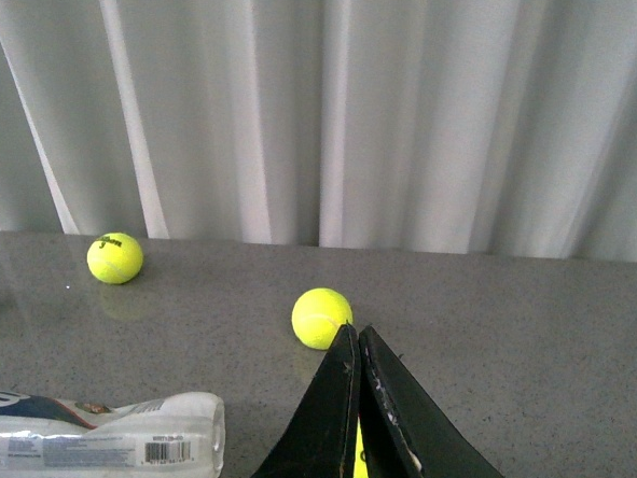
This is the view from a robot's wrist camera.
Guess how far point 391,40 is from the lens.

53.4cm

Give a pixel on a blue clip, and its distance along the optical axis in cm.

I'd need a view that shows the blue clip, and this one doesn't.

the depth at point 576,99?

55.7cm

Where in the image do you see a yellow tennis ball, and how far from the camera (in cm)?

321,318, 45.4cm

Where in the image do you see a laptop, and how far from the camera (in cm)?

This image doesn't seem to have a laptop in it.

